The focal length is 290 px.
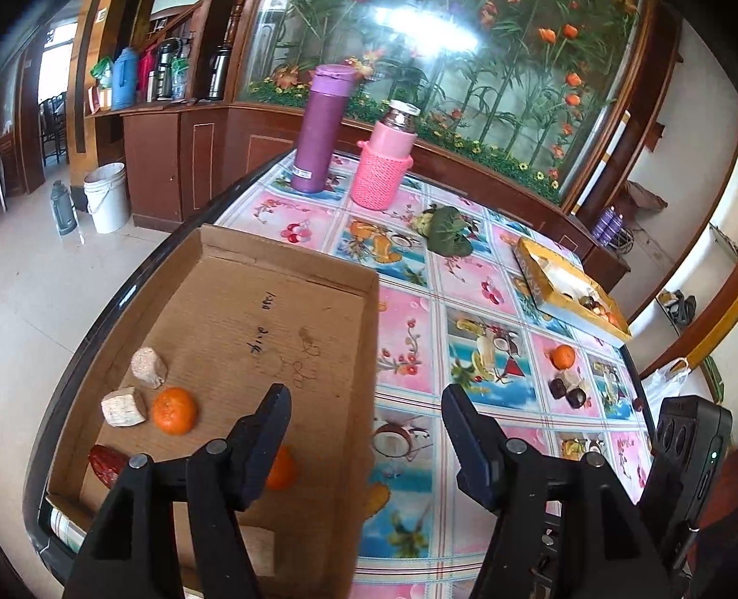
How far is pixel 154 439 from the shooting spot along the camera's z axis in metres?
0.146

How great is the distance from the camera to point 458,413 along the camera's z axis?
9.2 cm

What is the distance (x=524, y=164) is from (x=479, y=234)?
1055mm

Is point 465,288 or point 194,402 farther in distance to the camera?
point 465,288

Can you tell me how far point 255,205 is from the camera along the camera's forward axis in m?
0.388

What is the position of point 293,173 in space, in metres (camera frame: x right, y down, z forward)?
(-0.127, -0.215, 0.447)

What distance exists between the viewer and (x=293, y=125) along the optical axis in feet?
3.622

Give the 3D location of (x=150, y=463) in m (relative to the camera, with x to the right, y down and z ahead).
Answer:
(-0.068, 0.050, 0.059)

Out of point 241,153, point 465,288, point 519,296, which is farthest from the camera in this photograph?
point 241,153

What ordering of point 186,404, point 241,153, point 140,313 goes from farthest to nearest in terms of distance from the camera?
1. point 241,153
2. point 140,313
3. point 186,404

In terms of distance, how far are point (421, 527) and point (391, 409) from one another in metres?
0.106

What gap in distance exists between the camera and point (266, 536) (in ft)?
0.378

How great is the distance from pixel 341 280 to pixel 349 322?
4.7 cm

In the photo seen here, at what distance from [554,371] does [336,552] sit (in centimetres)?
34.7

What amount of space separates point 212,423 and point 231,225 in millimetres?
258

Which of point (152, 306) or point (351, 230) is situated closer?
point (152, 306)

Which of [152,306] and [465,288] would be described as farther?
[465,288]

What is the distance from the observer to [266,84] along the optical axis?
101.7 cm

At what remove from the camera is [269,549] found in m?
0.108

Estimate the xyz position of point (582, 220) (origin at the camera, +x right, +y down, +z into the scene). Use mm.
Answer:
(1287, -493, 1343)

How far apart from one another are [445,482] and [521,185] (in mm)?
1464

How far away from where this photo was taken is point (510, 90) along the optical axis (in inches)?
38.35

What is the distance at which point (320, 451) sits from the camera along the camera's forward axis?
0.187m
